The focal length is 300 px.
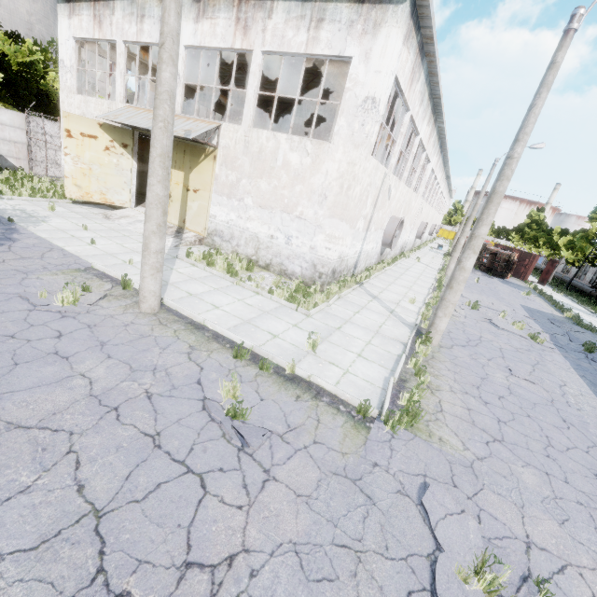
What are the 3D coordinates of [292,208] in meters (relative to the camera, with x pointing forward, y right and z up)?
(11.96, -0.24, 3.61)

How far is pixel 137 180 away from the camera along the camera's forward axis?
22.6 metres

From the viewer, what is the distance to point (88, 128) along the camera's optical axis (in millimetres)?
14273

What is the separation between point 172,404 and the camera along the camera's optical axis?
4824 millimetres

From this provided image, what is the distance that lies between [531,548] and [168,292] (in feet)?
29.7

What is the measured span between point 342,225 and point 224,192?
5.74 m

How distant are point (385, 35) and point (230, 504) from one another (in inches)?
497

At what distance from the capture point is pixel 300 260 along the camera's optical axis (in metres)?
12.3

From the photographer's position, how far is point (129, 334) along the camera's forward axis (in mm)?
6297

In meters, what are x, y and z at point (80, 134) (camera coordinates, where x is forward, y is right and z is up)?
(14.26, -10.40, 7.82)

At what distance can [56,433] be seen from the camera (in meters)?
3.90

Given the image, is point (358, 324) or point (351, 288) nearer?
point (358, 324)

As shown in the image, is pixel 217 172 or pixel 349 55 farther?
pixel 217 172

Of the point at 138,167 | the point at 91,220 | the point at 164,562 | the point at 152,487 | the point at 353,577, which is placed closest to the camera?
the point at 164,562

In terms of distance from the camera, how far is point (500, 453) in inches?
223

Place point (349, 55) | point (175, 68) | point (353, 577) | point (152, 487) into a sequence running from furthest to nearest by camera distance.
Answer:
point (349, 55)
point (175, 68)
point (152, 487)
point (353, 577)

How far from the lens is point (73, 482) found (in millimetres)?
3408

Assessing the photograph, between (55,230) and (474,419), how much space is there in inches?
580

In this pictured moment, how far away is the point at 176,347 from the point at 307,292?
5.34m

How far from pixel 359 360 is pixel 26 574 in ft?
21.2

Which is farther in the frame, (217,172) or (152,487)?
(217,172)

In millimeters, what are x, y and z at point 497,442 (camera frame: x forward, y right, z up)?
(5945, 3967, -2870)

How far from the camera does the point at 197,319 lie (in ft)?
24.5
